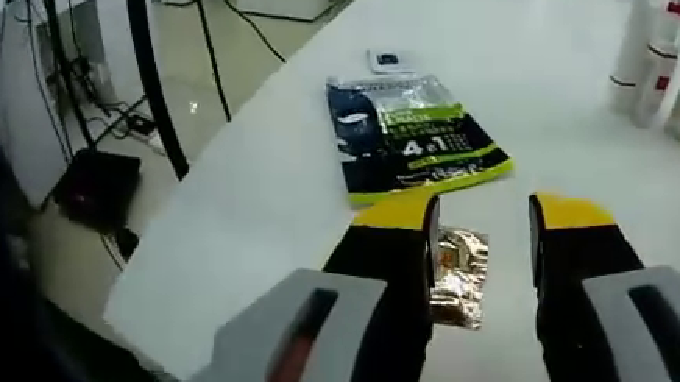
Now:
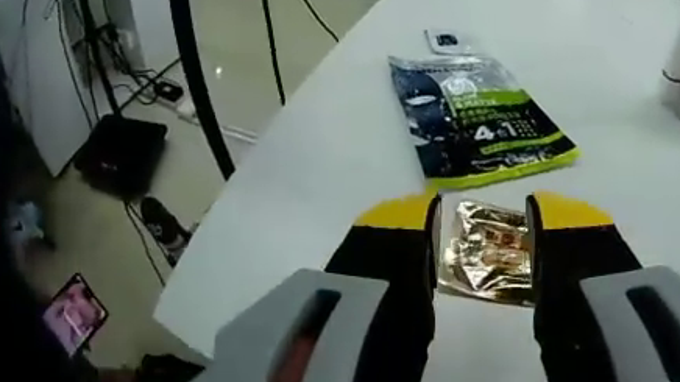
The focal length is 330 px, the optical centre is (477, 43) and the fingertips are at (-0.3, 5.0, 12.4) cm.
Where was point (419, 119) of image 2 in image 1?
[349, 137]
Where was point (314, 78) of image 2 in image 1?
[254, 101]
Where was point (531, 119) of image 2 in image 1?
[463, 133]
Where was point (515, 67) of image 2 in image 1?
[453, 83]
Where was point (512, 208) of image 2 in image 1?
[447, 225]
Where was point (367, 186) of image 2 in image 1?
[296, 204]
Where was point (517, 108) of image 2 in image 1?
[450, 122]
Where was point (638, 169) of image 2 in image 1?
[585, 177]
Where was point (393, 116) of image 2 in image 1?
[324, 134]
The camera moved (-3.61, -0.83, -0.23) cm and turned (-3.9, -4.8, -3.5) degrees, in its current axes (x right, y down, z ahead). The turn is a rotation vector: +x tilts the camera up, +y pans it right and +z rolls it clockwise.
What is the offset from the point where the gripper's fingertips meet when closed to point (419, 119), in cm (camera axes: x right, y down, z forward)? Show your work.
Same point in image 1: (349, 137)
Lens distortion: too large to triangulate
Estimated depth ≈ 23.9 cm
Right of the camera ≈ -4.3 cm
Down from the camera ≈ 5.7 cm
From the fingertips = (right, down, depth) - fingertips = (-4.3, 5.7, 23.9) - (-0.3, 5.0, 12.4) = (-4.0, 0.7, 11.5) cm
Would the fingertips close on that exact spot? no
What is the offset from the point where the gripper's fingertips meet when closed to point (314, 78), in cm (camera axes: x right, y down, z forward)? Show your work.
Same point in image 1: (254, 101)
Lens distortion: too large to triangulate
Estimated depth ≈ 25.7 cm
Right of the camera ≈ -13.9 cm
Down from the camera ≈ 3.0 cm
From the fingertips = (right, down, depth) - fingertips = (-13.9, 3.0, 25.7) - (-0.3, 5.0, 12.4) = (-13.6, -2.0, 13.3) cm
Would the fingertips close on that exact spot? no
